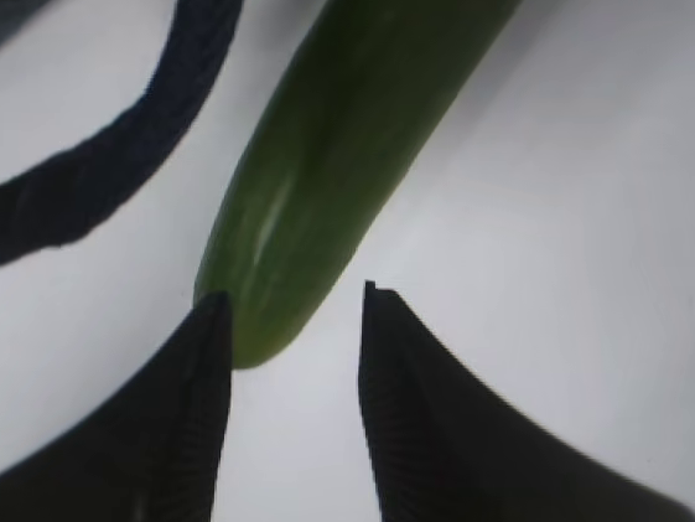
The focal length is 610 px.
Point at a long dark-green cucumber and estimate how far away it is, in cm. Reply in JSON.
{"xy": [373, 132], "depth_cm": 15.4}
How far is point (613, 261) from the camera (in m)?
0.196
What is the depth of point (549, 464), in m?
0.066
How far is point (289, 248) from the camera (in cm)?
16.6
